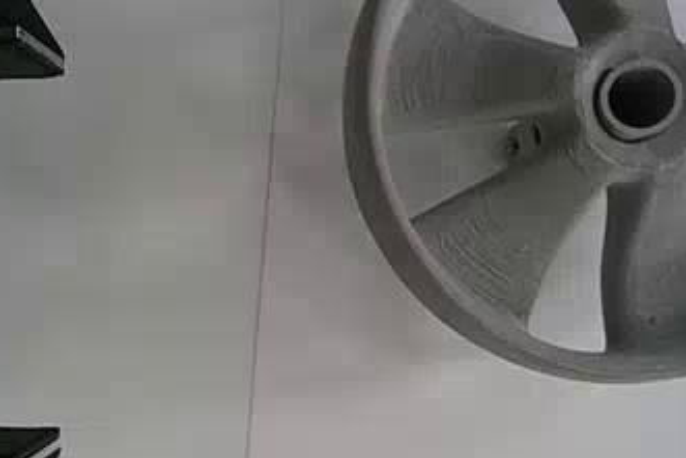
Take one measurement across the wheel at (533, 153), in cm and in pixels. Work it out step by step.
Actual size ≈ 17.0 cm
Opposite edges: (533, 38), (533, 367)
Size in pixels = 367 - 38 = 329 px
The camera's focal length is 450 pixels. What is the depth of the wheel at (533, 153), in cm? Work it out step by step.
Depth = focal length * actual size / size in pixels = 450 * 17.0 / 329 = 23.3 cm
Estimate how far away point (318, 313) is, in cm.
34.5
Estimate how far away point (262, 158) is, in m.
0.351
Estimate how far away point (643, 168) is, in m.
0.221
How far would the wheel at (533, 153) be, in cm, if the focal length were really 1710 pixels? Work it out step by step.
Depth = focal length * actual size / size in pixels = 1710 * 17.0 / 329 = 88.4 cm
